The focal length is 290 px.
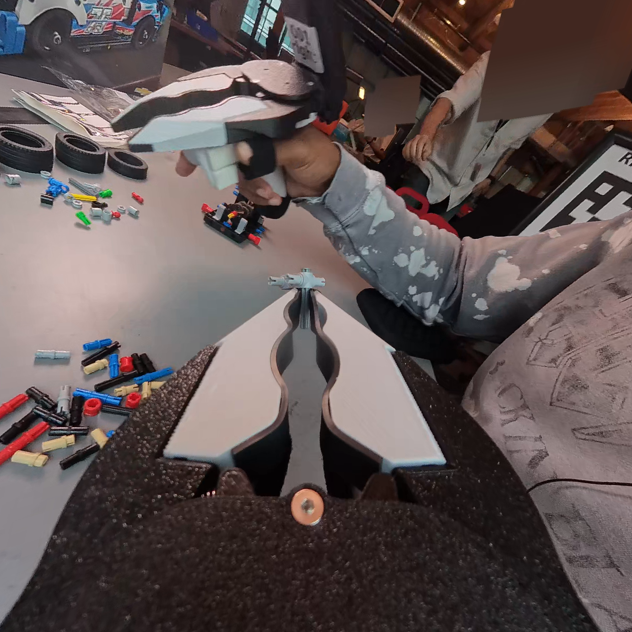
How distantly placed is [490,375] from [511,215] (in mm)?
1052

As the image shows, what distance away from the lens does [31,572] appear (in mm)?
107

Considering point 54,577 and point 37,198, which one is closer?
point 54,577

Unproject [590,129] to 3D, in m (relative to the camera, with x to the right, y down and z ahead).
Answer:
(4.363, -2.946, 4.791)

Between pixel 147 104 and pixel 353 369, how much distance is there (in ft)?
0.81

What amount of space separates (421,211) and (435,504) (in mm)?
1498

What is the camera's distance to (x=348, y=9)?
4618 mm

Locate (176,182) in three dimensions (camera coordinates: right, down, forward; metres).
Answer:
(-0.199, -0.189, 0.407)

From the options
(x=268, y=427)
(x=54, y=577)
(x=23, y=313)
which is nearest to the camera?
(x=54, y=577)

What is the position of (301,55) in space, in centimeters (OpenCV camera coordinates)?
(-1.2, -21.9, 24.7)

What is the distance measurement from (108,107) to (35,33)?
97 millimetres

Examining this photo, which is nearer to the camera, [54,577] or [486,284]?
[54,577]

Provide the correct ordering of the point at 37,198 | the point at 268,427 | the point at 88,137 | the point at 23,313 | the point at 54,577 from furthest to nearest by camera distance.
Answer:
the point at 88,137 → the point at 37,198 → the point at 23,313 → the point at 268,427 → the point at 54,577

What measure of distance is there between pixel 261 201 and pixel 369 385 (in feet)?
0.89

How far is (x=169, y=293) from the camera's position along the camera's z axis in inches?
9.89

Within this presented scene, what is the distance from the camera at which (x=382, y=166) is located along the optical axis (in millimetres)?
3481

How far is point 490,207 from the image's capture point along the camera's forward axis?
1.25 metres

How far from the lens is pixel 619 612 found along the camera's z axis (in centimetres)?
15.7

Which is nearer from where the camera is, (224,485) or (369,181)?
(224,485)

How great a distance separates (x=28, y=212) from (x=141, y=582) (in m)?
0.31

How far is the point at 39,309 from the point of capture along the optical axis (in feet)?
0.59

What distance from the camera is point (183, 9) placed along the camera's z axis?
2.52m

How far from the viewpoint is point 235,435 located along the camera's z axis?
0.07m
